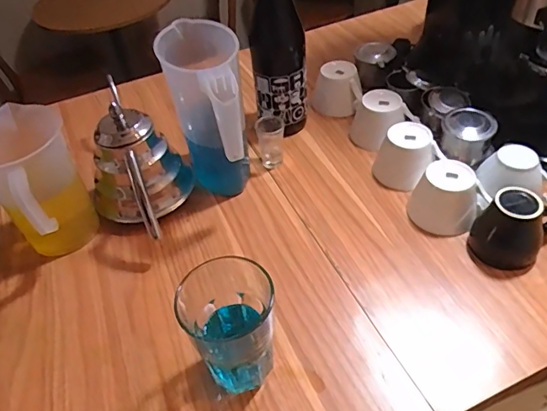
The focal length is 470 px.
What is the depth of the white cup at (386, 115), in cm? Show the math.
Endpoints: (349, 137), (402, 100)
Actual size ≈ 10.2 cm
Size in the image = sqrt((402 - 349)^2 + (137 - 100)^2) = 65 px
Depth = focal length * actual size / size in the image = 470 * 10.2 / 65 = 73.8 cm
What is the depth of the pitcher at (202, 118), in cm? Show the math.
Endpoints: (195, 19), (210, 192)
Actual size ≈ 23.5 cm
Size in the image = sqrt((210 - 195)^2 + (192 - 19)^2) = 174 px
Depth = focal length * actual size / size in the image = 470 * 23.5 / 174 = 63.5 cm
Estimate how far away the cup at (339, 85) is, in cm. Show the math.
Endpoints: (337, 60), (337, 117)
Actual size ≈ 9.8 cm
Size in the image = 117 - 60 = 57 px
Depth = focal length * actual size / size in the image = 470 * 9.8 / 57 = 80.8 cm
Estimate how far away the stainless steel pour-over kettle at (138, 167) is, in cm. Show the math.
Endpoints: (110, 74), (110, 220)
Actual size ≈ 19.5 cm
Size in the image = 220 - 74 = 146 px
Depth = focal length * actual size / size in the image = 470 * 19.5 / 146 = 62.8 cm
